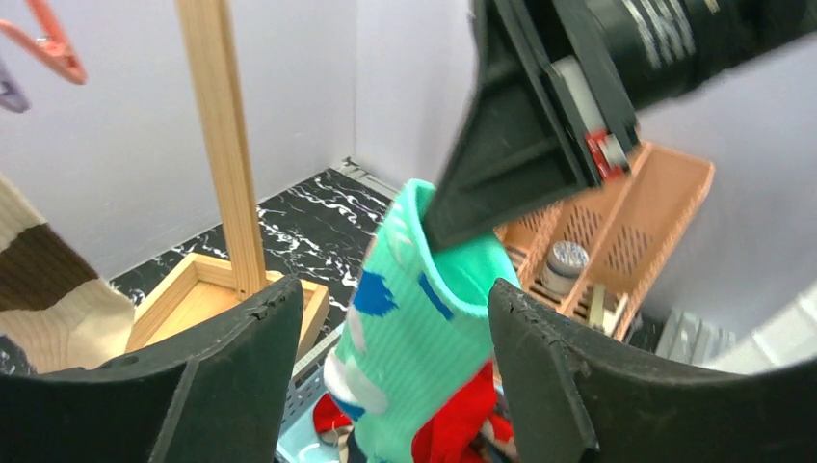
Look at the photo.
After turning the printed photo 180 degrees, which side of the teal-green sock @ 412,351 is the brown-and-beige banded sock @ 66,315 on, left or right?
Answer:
right
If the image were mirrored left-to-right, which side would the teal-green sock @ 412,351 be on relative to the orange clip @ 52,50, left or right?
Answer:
left
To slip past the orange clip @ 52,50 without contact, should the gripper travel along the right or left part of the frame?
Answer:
right
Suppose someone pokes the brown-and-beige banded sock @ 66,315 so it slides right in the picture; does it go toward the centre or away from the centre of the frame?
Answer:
toward the centre
